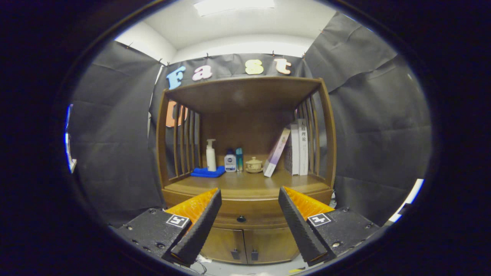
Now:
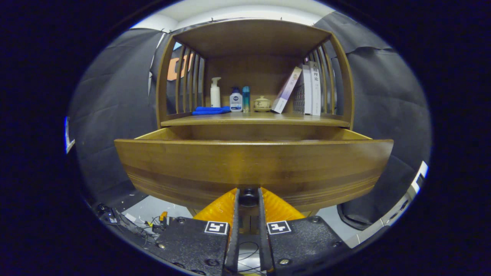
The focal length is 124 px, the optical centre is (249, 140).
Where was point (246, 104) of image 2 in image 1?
[240, 164]
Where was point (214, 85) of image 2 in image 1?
[209, 147]
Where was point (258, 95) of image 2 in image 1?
[250, 155]
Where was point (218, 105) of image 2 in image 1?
[213, 167]
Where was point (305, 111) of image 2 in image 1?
[293, 172]
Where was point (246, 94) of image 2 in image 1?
[239, 155]
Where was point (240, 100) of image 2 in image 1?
[234, 161]
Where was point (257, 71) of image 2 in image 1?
[249, 130]
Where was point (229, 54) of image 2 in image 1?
[221, 111]
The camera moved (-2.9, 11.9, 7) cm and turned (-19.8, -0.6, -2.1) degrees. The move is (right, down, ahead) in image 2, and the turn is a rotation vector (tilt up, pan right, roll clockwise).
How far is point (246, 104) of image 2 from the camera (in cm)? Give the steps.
Match in image 1: (240, 164)
Lens distortion: too large to triangulate
Depth by eye ≈ 56.5 cm
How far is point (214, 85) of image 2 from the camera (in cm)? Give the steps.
Match in image 1: (209, 147)
Lens distortion: too large to triangulate
Depth by eye ≈ 49.8 cm
